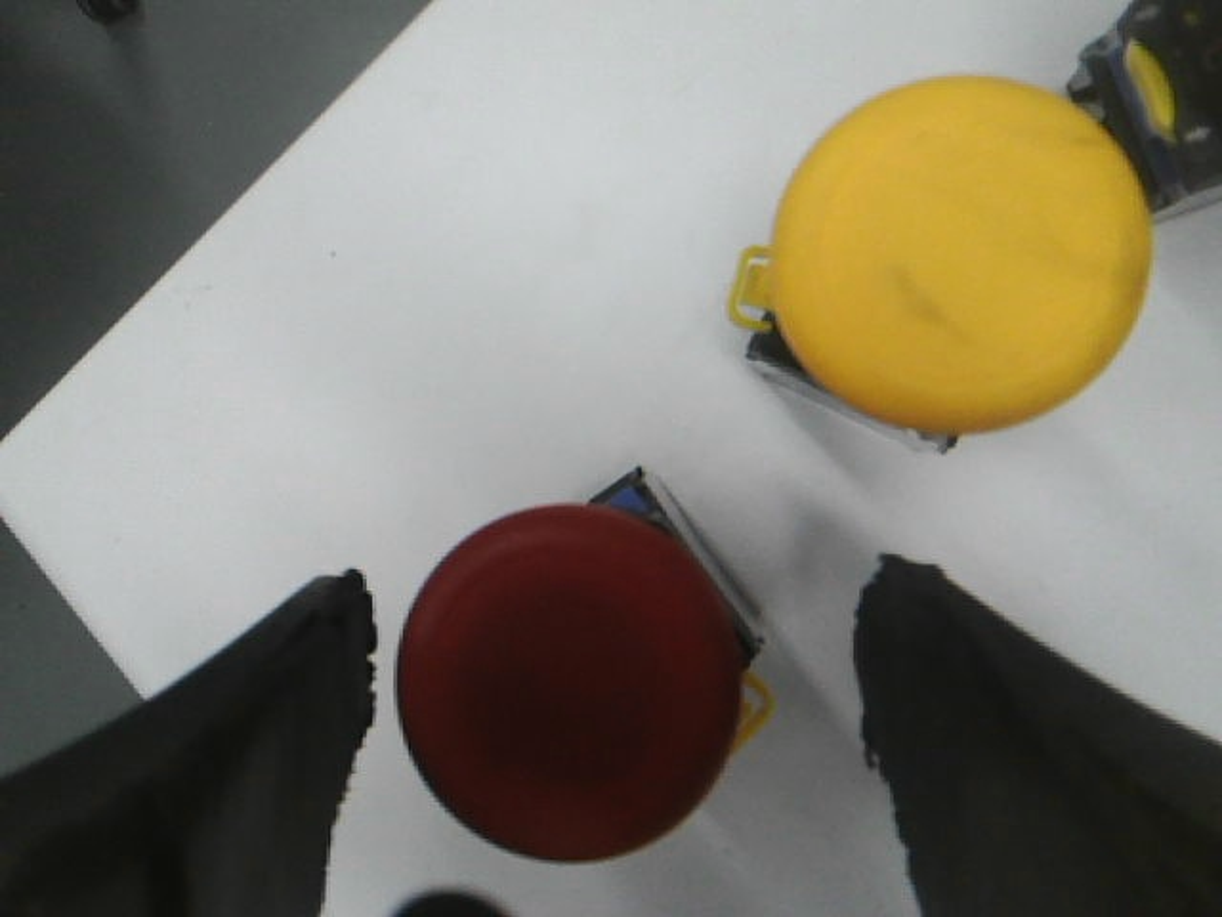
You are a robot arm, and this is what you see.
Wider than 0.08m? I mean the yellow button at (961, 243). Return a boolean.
false
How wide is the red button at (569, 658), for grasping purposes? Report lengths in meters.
about 0.038m
